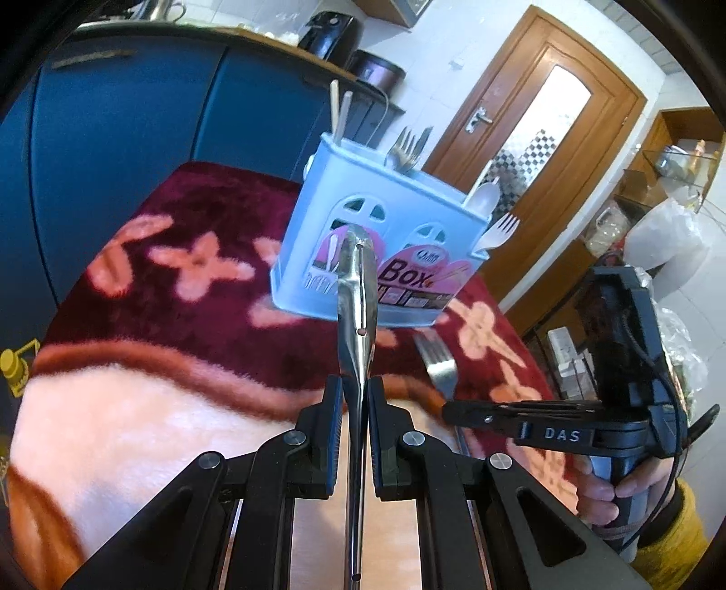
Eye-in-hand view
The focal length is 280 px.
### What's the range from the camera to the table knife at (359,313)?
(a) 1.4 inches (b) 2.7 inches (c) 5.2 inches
(c) 5.2 inches

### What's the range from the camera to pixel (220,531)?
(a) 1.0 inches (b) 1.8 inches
(b) 1.8 inches

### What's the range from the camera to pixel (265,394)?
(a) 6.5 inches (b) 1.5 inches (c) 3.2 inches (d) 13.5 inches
(a) 6.5 inches

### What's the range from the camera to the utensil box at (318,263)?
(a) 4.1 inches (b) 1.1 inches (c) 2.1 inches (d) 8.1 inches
(d) 8.1 inches

